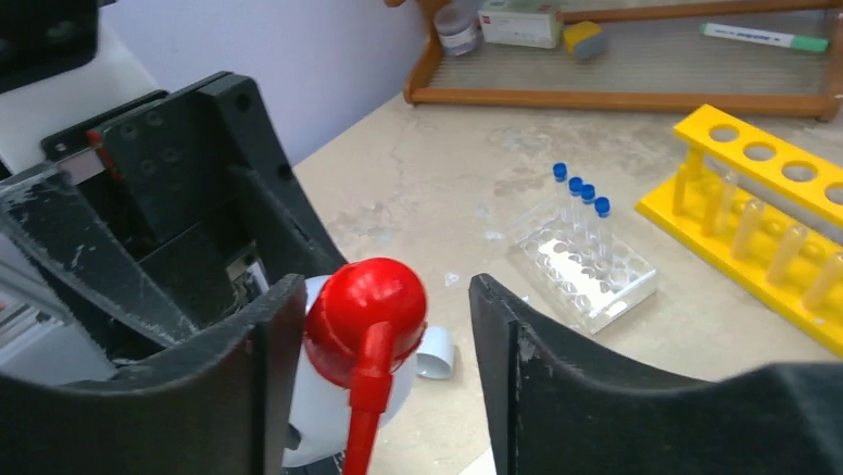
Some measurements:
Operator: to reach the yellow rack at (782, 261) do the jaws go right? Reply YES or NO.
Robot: YES
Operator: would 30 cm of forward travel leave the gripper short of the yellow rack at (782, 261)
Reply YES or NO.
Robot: NO
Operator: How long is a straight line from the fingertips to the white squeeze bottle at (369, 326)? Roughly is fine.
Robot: 3 cm
